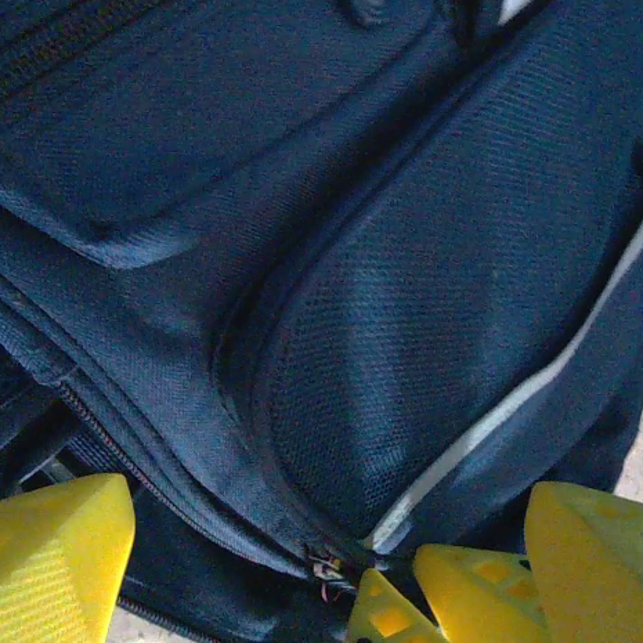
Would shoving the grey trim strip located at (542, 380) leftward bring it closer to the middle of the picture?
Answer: Yes
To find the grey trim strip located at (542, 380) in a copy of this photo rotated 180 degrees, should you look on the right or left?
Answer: Left
